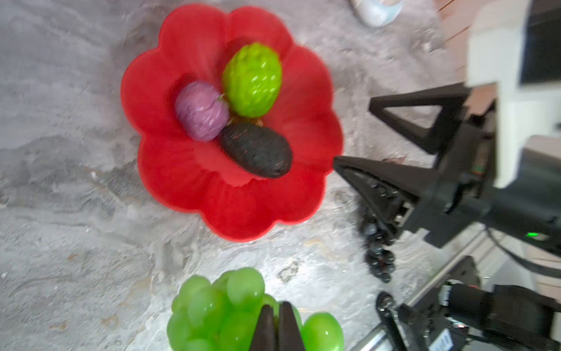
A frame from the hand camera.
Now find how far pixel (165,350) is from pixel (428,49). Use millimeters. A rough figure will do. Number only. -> 653
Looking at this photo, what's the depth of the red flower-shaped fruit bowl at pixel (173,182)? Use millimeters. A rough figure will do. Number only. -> 245
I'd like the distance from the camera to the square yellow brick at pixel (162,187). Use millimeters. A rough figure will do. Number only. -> Square yellow brick not visible.
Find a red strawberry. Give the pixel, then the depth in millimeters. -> No red strawberry in view.
